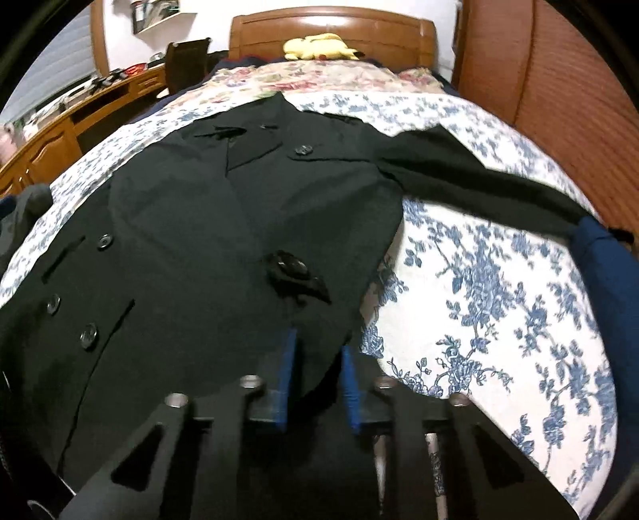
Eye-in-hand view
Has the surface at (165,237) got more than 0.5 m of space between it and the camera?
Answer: No
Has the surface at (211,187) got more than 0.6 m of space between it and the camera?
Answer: No
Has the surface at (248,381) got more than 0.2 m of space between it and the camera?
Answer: No
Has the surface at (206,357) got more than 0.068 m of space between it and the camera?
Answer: Yes
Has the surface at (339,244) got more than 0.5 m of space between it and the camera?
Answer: No
